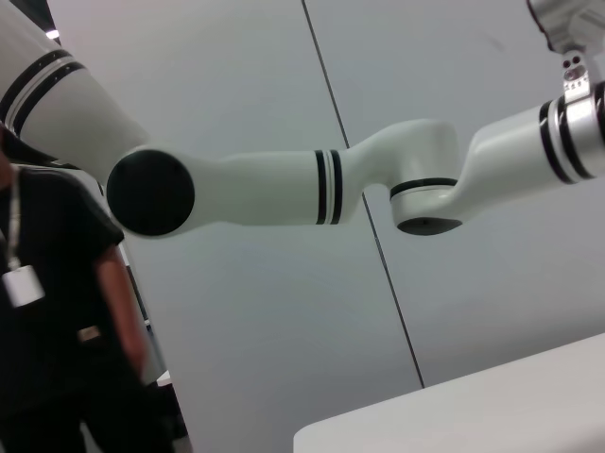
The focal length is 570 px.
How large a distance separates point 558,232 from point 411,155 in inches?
17.63

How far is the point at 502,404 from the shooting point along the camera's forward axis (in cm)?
62.0

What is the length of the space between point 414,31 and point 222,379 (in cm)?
60.0

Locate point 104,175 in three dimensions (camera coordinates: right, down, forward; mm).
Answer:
(-168, -44, 474)

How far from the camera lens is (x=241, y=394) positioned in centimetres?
89.0

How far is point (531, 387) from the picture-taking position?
64.1cm

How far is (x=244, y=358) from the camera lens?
0.890m

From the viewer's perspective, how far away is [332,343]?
870 mm

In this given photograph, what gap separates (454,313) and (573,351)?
0.169 metres

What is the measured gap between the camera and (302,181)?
0.468 metres

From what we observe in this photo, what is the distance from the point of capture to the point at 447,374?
0.838 meters

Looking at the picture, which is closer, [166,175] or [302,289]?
[166,175]

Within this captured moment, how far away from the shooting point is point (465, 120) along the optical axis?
83.4 cm

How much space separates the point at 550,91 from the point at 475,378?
417mm

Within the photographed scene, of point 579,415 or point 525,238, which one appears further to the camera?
point 525,238

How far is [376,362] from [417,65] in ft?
1.459

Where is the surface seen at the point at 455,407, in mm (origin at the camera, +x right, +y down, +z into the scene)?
(164, 201, 646)

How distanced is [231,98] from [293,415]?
0.494 metres

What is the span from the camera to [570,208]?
0.813 m

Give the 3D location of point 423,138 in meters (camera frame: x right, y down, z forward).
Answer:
(0.093, -0.073, 0.464)

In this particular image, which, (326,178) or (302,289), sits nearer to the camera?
(326,178)
